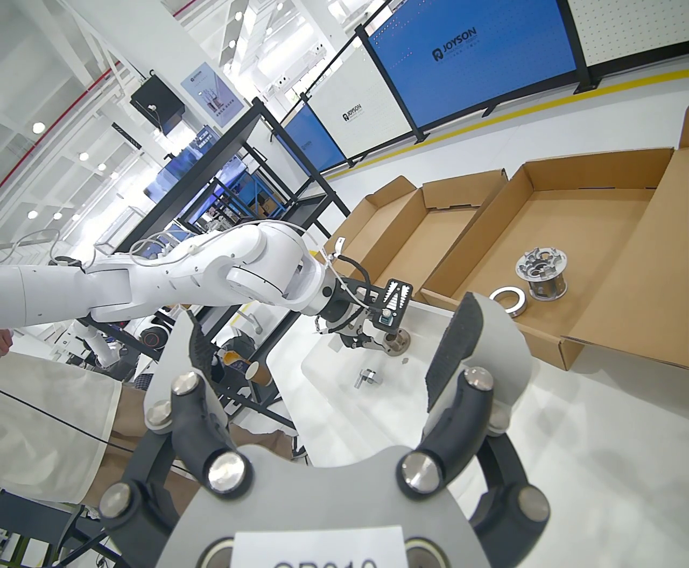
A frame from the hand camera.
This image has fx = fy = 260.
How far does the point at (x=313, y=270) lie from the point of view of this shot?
~1.2 ft
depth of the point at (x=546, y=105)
~4.9 ft
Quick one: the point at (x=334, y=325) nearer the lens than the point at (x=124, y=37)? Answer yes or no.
Yes
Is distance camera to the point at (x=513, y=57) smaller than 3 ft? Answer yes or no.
No
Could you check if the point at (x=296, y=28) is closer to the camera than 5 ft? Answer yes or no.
No
